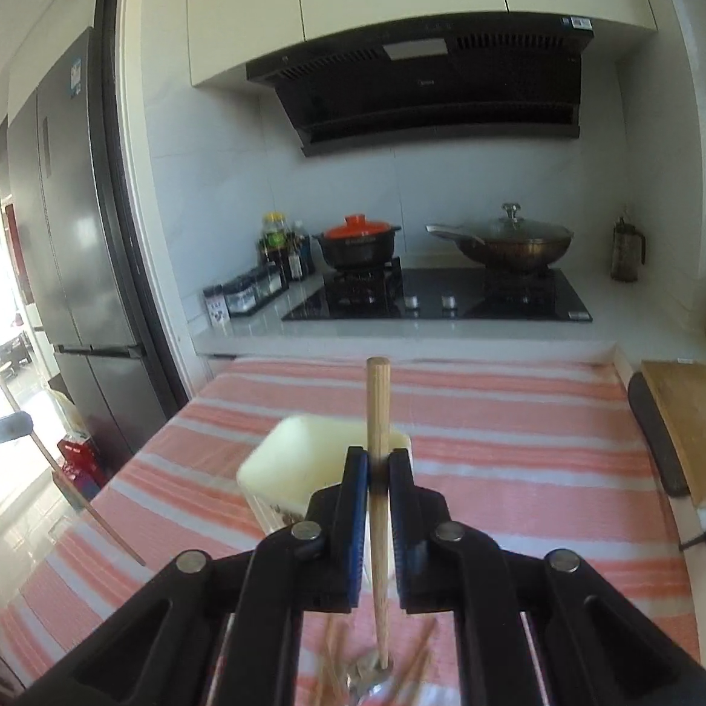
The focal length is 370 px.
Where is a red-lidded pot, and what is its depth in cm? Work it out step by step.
Pixel: (359, 244)
Edges: (320, 244), (393, 239)
Apparent span = sqrt((393 - 320)**2 + (244 - 239)**2) = 73 px
Physical span ~ 19.8 cm
Distance = focal length * physical span / apparent span = 370 * 19.8 / 73 = 100.4 cm
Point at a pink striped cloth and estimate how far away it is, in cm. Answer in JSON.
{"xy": [538, 457], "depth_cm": 46.6}
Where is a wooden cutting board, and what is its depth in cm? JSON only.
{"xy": [692, 397], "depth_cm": 39.9}
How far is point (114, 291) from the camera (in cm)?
85.6
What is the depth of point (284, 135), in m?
1.135
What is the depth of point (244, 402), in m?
0.692
